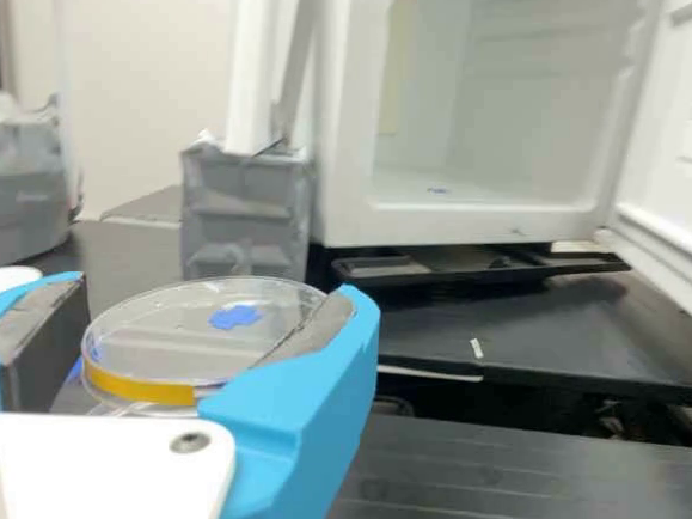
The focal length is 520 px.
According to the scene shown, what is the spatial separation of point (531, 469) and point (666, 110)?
1.154 ft

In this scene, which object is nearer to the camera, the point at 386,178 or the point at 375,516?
the point at 375,516

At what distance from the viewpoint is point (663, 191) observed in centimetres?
41.9

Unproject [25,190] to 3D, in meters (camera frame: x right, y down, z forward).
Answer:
(-0.259, -0.056, 0.437)

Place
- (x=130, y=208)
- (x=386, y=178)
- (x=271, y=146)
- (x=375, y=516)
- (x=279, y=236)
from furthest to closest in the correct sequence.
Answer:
1. (x=130, y=208)
2. (x=386, y=178)
3. (x=271, y=146)
4. (x=279, y=236)
5. (x=375, y=516)

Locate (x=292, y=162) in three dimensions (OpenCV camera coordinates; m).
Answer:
(-0.038, -0.069, 0.366)

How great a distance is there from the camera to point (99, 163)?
137.5 centimetres

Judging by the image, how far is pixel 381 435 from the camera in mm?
246

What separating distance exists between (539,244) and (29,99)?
1.366m

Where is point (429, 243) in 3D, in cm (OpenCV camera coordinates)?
(7.4, -1.4, 45.8)

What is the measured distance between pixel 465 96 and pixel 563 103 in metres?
0.170

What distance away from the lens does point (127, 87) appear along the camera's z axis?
1321 millimetres

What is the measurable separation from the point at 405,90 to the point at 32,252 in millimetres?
485

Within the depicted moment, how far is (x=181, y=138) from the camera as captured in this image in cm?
135.0

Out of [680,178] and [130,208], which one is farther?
[130,208]

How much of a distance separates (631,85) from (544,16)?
0.155m

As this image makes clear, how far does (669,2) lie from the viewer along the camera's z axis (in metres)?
0.451

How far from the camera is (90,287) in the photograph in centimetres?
41.6

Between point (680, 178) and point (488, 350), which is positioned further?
point (680, 178)

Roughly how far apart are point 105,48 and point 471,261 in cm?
119.8

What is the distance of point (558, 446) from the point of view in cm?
24.8

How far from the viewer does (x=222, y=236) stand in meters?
0.376

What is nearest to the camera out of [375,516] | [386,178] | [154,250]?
[375,516]
